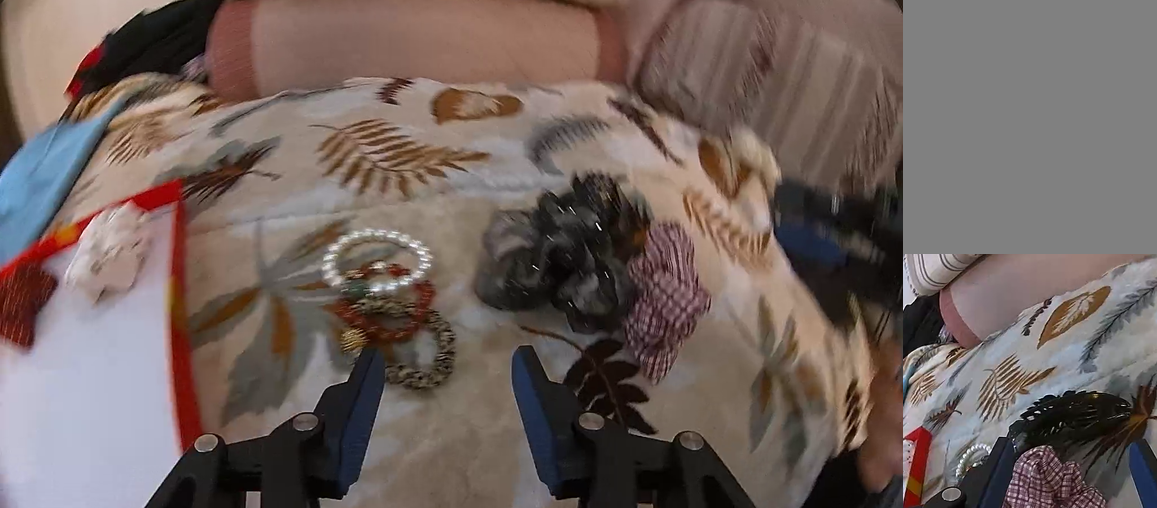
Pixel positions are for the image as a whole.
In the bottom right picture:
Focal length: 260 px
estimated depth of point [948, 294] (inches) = 27.5
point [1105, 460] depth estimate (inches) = 9.0
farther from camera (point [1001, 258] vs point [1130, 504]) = point [1001, 258]
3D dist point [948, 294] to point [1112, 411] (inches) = 24.3
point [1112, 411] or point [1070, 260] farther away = point [1070, 260]
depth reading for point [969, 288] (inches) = 25.7
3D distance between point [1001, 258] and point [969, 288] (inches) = 4.8
